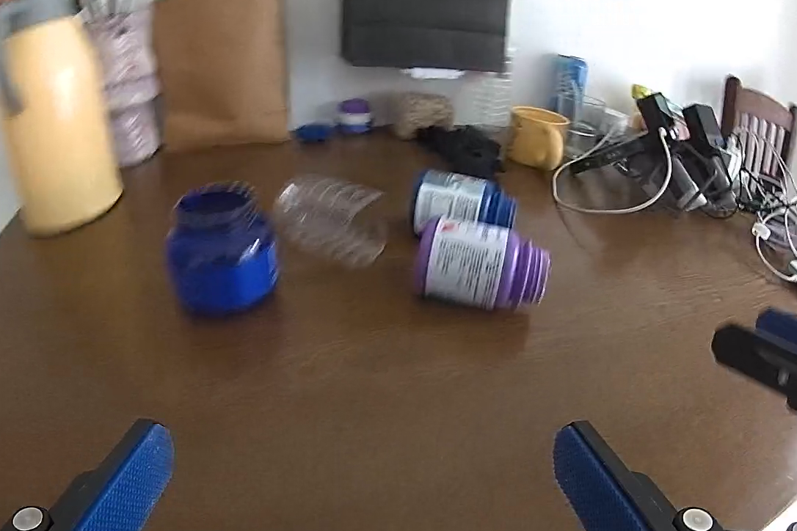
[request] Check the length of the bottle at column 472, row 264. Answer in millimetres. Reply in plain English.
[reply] The physical length of the bottle at column 472, row 264 comes to roughly 99 millimetres.
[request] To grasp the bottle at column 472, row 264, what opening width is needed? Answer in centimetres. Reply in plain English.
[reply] The bottle at column 472, row 264 is roughly 6.1 centimetres across.
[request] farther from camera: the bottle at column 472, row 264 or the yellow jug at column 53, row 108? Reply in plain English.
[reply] Of the bottle at column 472, row 264 and the yellow jug at column 53, row 108, the more distant from the viewpoint is the yellow jug.
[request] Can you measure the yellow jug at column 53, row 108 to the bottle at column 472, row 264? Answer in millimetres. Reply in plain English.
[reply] The actual distance between the yellow jug at column 53, row 108 and the bottle at column 472, row 264 is close to 455 millimetres.
